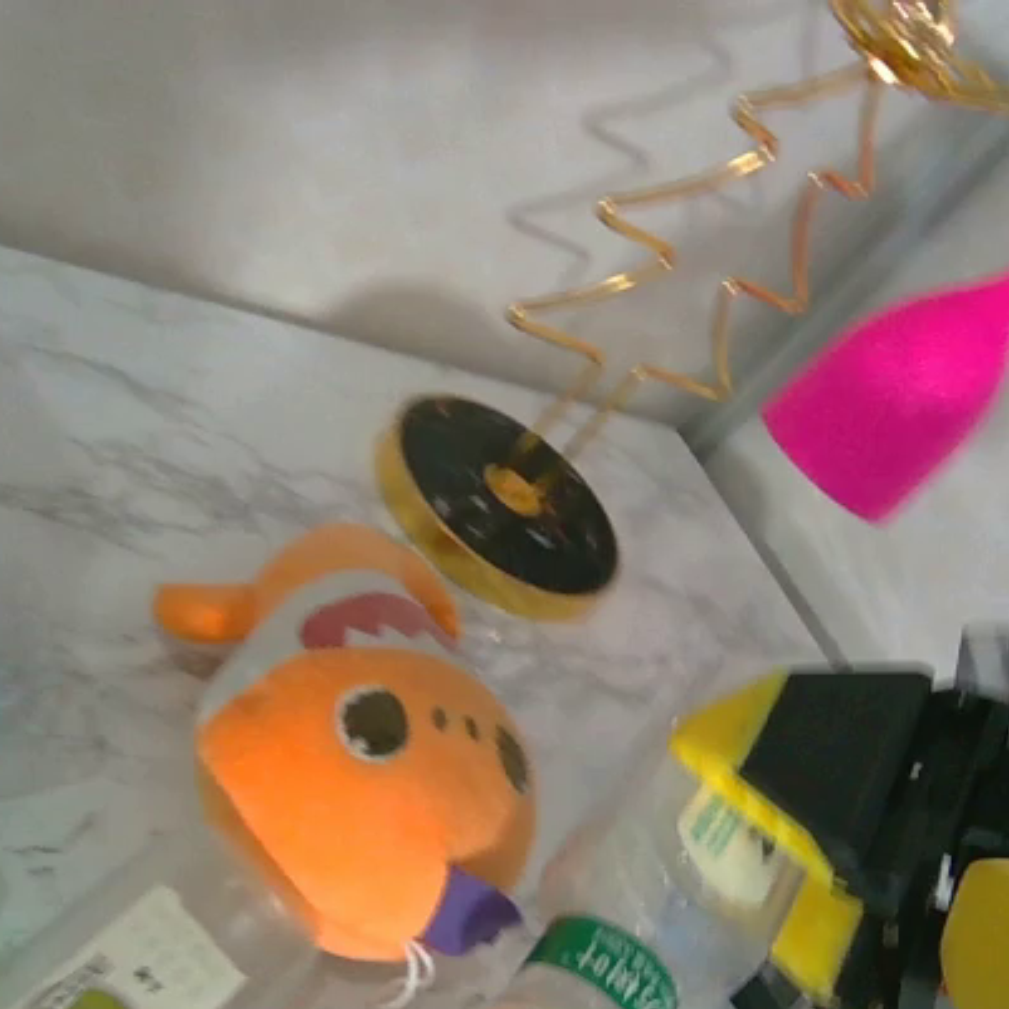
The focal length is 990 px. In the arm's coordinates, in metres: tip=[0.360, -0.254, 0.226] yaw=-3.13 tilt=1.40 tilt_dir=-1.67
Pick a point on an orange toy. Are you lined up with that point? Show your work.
Orange toy: at (363, 766)
Spot straight below the gripper: below the picture
Error right in the picture ≈ 0.049 m
Error up in the picture ≈ 0.122 m
Picture right, in the arm's axes = (cos(yaw), sin(yaw)) = (cos(-3.13), sin(-3.13)) = (-1.000, -0.012)
Picture up, in the arm's axes = (-sin(yaw), cos(yaw)) = (0.012, -1.000)
Move = error right × picture right + error up × picture up = 0.049 × (-1.000, -0.012) + 0.122 × (0.012, -1.000) = (-0.048, -0.123) m
Goal = tip + move = (0.360, -0.254) + (-0.048, -0.123) = (0.312, -0.377) m
Length of the move = √((-0.048)² + (-0.123)²) = 0.132 m
Lined up (within 0.02 m)? 0.132 ≥ 0.02, so no
